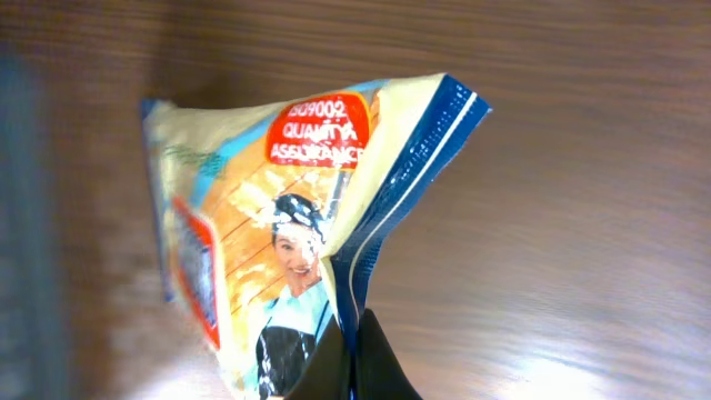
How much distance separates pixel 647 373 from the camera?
0.224 metres

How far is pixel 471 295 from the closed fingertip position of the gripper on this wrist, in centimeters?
15.5

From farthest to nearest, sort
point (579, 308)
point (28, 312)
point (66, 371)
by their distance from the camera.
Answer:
point (66, 371) → point (28, 312) → point (579, 308)

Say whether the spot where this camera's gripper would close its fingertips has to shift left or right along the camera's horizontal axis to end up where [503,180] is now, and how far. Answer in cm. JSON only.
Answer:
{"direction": "right", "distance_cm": 8.7}

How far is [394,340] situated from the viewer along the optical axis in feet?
0.803

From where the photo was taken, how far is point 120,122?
0.237 metres

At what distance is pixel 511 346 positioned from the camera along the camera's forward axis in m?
0.233

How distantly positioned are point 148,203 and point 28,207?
76 mm

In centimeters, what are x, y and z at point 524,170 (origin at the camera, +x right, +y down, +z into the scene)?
(9.7, -1.7, 20.6)

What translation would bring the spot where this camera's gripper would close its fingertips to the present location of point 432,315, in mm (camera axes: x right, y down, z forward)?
(51, 41, 141)

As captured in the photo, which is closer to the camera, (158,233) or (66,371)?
(158,233)

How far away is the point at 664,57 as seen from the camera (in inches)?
7.20

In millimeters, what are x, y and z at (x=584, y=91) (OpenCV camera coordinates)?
(123, -58, 192)

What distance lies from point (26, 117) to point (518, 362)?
361mm

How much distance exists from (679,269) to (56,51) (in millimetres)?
407

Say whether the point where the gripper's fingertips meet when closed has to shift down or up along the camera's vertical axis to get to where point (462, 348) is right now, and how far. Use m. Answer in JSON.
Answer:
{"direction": "down", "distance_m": 0.064}

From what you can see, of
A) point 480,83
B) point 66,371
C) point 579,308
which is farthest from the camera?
point 66,371

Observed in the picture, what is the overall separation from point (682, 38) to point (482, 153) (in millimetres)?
110

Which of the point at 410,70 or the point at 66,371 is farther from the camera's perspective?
the point at 66,371

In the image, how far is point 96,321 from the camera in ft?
0.921

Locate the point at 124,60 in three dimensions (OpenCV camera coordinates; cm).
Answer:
(-14.7, -8.9, 22.7)

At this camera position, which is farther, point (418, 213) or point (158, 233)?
point (158, 233)

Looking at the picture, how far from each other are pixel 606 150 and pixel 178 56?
256 mm

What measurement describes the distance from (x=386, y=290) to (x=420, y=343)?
45 mm

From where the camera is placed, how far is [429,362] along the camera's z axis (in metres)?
0.245

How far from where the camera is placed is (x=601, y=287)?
0.215 metres

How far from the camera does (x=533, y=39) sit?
0.190 meters
